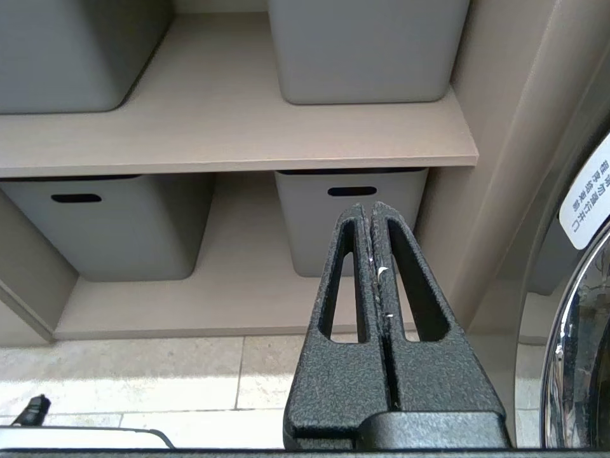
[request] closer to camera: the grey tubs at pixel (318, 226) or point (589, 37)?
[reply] point (589, 37)
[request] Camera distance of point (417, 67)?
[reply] 51.3 centimeters
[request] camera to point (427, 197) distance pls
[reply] 72.2 centimeters
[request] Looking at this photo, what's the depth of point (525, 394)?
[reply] 34.4 centimeters
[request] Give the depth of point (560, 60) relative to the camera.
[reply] 33.4 centimeters
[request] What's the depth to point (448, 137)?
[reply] 50.4 centimeters
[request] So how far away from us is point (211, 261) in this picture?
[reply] 90.5 centimeters
